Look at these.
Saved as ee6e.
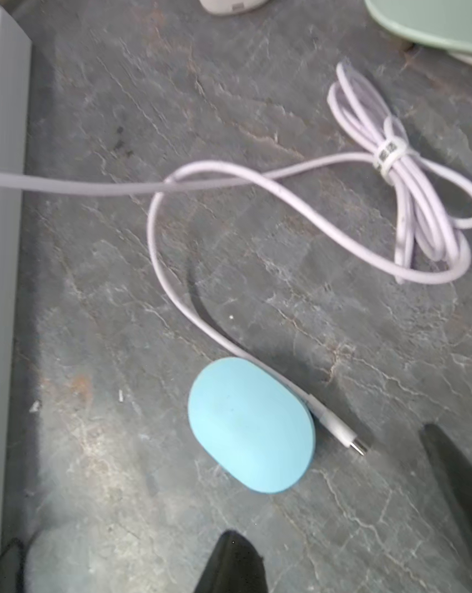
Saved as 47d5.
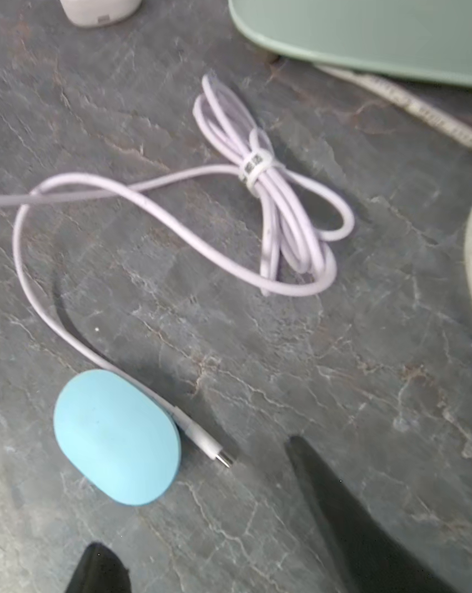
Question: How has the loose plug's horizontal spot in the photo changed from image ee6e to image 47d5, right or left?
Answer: left

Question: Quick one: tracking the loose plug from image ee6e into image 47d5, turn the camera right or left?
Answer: left

